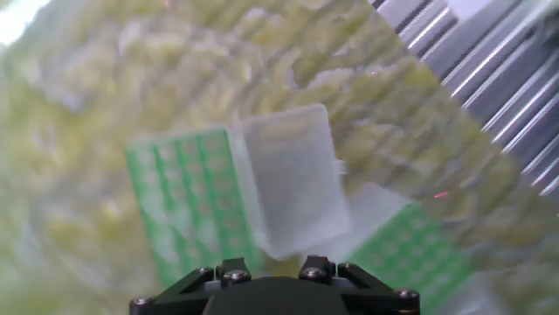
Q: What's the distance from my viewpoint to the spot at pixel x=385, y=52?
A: ~424 millimetres.
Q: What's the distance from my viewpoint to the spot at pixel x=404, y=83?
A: ~426 millimetres.
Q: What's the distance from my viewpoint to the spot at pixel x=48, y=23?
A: ~423 millimetres.
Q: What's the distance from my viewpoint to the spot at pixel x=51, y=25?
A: ~424 millimetres.
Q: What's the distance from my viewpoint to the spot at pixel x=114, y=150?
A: ~430 millimetres.
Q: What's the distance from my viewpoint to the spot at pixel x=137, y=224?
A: ~434 millimetres.
